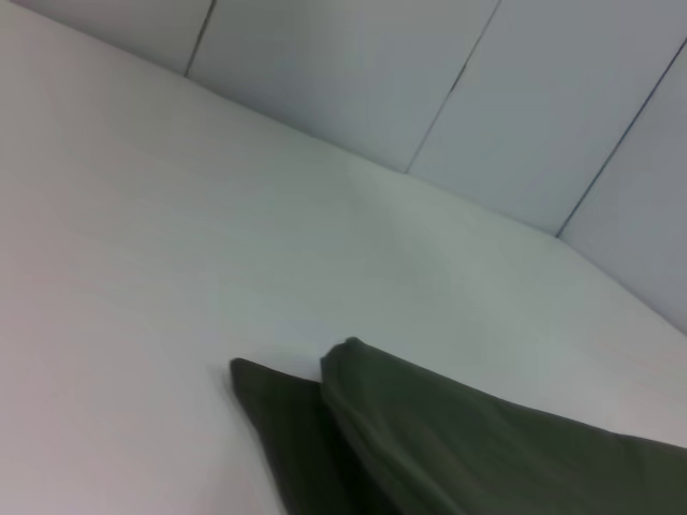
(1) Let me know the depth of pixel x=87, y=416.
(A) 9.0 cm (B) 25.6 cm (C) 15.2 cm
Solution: (B) 25.6 cm
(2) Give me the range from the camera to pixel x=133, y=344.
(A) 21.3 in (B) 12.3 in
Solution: (B) 12.3 in
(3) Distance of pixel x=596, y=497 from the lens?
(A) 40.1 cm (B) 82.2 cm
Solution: (A) 40.1 cm
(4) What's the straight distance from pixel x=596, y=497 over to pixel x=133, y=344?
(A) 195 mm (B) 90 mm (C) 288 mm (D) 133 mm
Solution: (C) 288 mm
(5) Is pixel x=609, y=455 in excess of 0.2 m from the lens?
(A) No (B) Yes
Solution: (B) Yes
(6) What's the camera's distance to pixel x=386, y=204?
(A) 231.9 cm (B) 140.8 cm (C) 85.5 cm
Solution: (C) 85.5 cm
